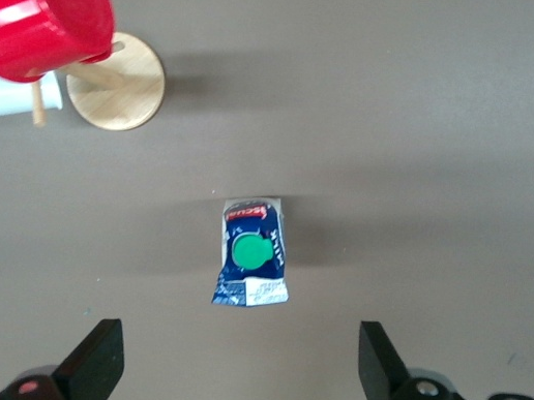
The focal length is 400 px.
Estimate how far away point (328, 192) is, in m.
0.552
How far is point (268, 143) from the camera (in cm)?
54.1
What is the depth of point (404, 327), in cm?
58.1
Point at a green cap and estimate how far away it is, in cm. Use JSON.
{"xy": [253, 250], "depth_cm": 36.1}
